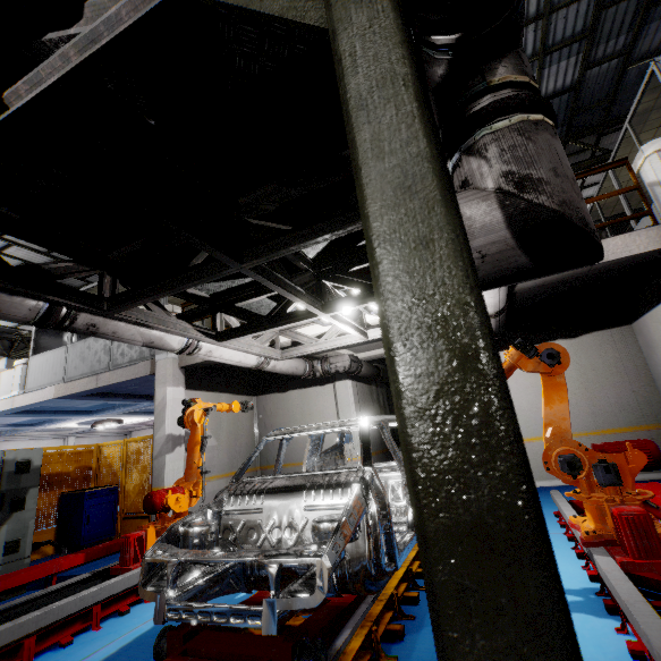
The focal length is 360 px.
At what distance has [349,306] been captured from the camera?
207 inches

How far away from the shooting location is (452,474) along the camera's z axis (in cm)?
59

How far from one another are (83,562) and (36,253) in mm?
12145

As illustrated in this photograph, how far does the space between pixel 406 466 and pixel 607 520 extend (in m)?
4.23

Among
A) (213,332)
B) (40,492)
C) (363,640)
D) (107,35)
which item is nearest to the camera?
(107,35)

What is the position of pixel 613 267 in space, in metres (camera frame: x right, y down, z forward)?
(4.79, -1.08, 6.10)

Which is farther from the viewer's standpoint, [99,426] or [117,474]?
[99,426]

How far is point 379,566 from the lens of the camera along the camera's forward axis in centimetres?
295

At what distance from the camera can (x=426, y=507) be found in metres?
0.60

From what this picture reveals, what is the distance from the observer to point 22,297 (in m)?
3.71

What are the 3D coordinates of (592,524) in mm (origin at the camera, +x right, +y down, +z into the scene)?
(2654, 1959, 3748)

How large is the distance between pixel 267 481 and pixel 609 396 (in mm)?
8394

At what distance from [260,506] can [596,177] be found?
15.3 metres

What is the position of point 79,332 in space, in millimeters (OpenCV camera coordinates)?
(-3034, 22, 4394)

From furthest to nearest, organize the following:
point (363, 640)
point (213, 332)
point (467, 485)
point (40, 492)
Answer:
point (40, 492) → point (213, 332) → point (363, 640) → point (467, 485)

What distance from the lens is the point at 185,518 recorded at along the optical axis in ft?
11.1

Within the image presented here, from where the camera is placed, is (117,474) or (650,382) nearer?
(650,382)

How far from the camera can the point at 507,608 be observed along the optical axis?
20.8 inches

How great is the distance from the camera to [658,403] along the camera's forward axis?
800 cm

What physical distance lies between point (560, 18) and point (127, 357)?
42.2 feet

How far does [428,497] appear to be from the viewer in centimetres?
60

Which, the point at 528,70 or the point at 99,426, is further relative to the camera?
the point at 99,426

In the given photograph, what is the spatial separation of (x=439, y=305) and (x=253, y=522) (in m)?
3.54
